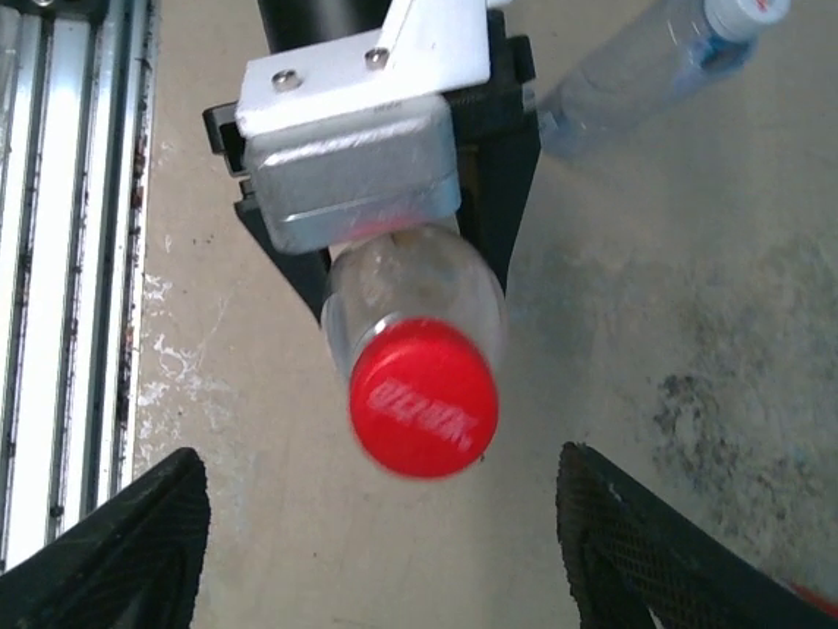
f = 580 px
<question>If a tool sits on the right side of the bottle at (696, 35) in the camera's view and pushes it sideways, will the bottle at (696, 35) move away from the gripper?</question>
<answer>no</answer>
<question>Where would you grab the bottle at (696, 35), its right or left side, to pull it in toward the middle of the image?</question>
<answer>left</answer>
<question>With y measured upward from the image's bottom edge, is the y of the red cap at (422, 387) greater than the y of the bottle at (696, 35)?</question>
<answer>no</answer>
